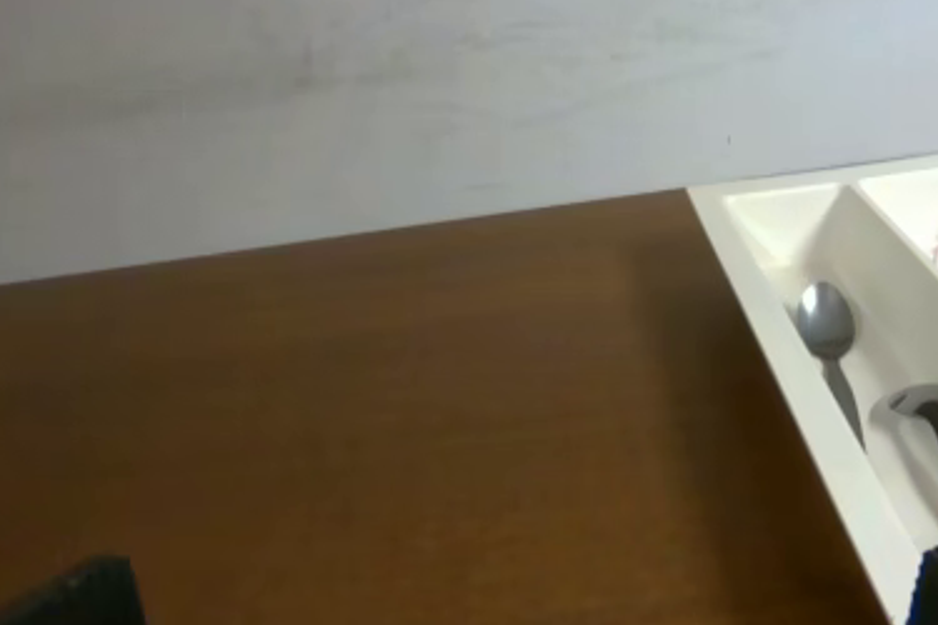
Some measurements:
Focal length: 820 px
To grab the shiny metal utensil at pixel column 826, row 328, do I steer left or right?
Right!
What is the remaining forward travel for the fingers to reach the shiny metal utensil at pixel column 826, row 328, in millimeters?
Roughly 304 mm ahead of the tips.
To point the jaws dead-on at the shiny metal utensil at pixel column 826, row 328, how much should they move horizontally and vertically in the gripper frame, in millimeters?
Shift 153 mm to the right and 124 mm down.
